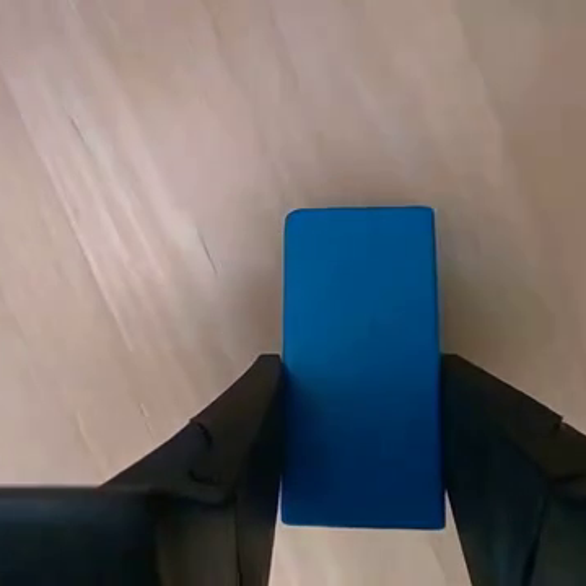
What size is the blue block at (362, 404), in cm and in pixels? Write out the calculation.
True size ≈ 5.7 cm
Edge pixels: (362, 209), (362, 526)
Apparent size = 526 - 209 = 317 px
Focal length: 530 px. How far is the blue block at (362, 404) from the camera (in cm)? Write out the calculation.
Distance from the camera = focal length × true size / apparent size = 530 × 5.7 / 317 = 9.5 cm
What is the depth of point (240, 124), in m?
0.110
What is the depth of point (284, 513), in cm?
9.4
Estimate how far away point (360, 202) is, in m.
0.111
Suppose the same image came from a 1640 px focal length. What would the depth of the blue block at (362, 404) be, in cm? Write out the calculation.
Distance from the camera = focal length × true size / apparent size = 1640 × 5.7 / 317 = 29.5 cm
